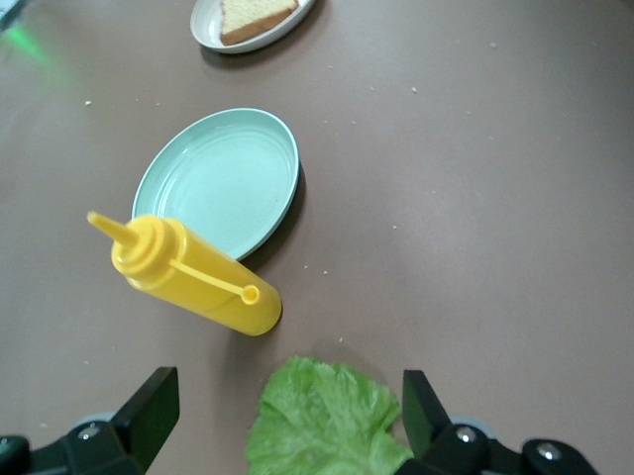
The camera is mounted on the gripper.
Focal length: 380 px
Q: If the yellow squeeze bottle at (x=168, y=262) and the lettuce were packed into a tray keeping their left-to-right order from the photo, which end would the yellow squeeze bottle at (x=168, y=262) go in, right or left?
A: left
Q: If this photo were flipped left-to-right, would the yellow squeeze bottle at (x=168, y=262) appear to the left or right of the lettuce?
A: right
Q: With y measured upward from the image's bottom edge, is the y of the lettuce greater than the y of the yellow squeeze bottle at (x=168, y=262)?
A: no
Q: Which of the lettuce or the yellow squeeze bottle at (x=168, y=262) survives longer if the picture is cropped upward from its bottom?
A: the yellow squeeze bottle
